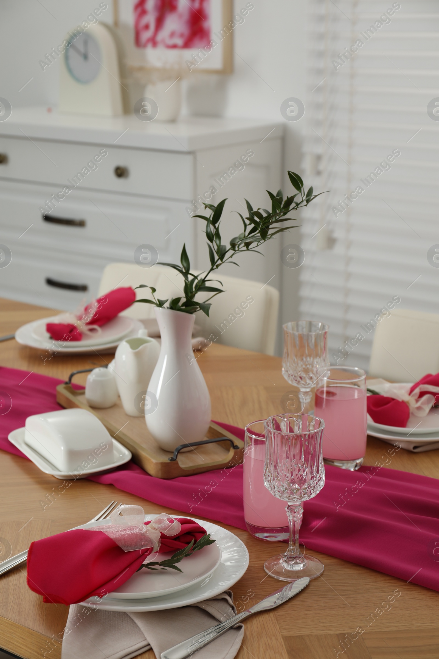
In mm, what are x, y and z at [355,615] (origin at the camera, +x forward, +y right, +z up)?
(702, 136, -286)

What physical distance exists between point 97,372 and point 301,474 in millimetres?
545

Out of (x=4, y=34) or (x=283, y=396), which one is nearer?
(x=283, y=396)

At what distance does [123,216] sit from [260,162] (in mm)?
574

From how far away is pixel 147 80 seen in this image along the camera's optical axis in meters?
2.79

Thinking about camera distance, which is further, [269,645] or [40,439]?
[40,439]

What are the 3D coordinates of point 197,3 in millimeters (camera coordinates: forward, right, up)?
(2734, -84, 1270)

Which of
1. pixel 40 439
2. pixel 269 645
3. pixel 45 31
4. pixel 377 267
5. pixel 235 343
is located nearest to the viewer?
pixel 269 645

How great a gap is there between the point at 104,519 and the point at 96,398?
1.22 feet

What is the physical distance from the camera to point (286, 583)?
2.47 ft

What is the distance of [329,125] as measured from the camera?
8.68 feet

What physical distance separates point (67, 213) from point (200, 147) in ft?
2.22

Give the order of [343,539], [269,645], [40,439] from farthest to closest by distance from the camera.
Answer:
[40,439]
[343,539]
[269,645]

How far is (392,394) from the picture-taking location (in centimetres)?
117

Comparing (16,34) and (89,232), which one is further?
(16,34)

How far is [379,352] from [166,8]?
190 centimetres

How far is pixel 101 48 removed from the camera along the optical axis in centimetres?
284

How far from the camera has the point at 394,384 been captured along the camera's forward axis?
1263mm

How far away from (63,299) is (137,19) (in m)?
1.20

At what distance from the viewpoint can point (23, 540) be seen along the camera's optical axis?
2.79 feet

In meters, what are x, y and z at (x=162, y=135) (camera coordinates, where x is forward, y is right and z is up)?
(2.40, -0.19, 0.66)

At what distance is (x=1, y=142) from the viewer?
2883 millimetres

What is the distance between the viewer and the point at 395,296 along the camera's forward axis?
2596mm
